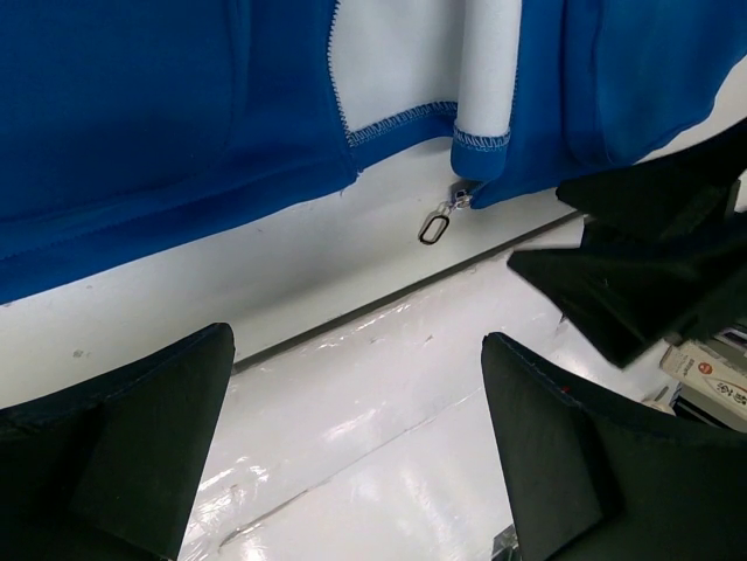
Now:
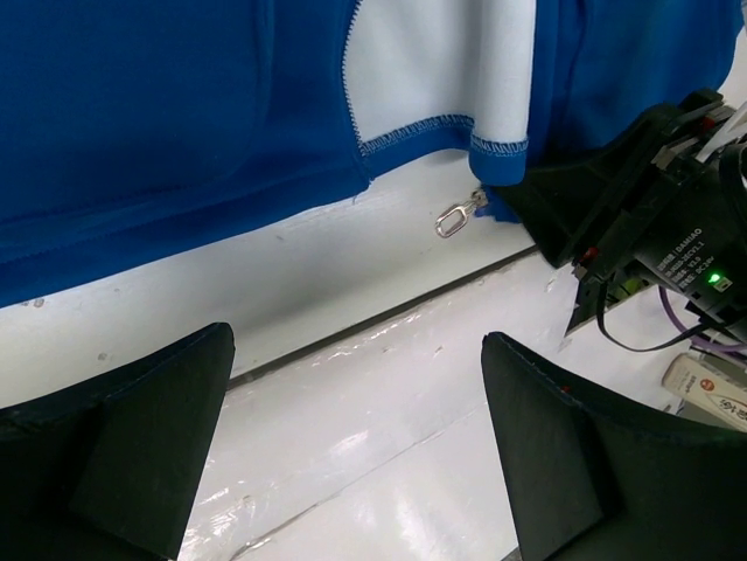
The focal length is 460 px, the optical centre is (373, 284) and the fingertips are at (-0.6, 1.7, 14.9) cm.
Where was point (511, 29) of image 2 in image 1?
[494, 17]
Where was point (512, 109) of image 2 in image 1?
[494, 101]
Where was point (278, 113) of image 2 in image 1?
[258, 107]
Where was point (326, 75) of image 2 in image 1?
[309, 62]
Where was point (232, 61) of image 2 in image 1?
[203, 53]
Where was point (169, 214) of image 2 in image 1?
[143, 213]
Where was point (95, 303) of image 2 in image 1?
[65, 300]
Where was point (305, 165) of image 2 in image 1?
[290, 158]
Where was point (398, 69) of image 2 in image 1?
[385, 54]
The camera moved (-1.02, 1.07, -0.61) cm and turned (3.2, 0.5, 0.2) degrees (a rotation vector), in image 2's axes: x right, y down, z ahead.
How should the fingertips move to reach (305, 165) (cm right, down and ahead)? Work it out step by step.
Match in image 1: (290, 158)
Lens distortion: small
With the camera's turn undone = (290, 158) rotated by (-3.2, -0.5, -0.2) degrees = (287, 185)
Shift in y = 185 - 165 = 20 px
Pixels from centre = 185 - 284 = -99 px
Depth = (focal length × move down - pixels from centre × move ahead) / shift = (460 × 1.07 - (-99) × (-0.61)) / 20 = (492.2 - 60.39) / 20 = 431.81 / 20 = 21.6 cm
Right of the camera = (x - centre x) × depth / focal length = (305 - 373) × 21.6 / 460 = -3.2 cm
Down from the camera = (y - centre y) × depth / focal length = (165 - 284) × 21.6 / 460 = -5.6 cm
From the fingertips = (right, down, depth) - fingertips = (-3.2, -5.6, 21.6) - (-0.6, 1.7, 14.9) = (-2.6, -7.3, 6.7) cm
Between the fingers? no
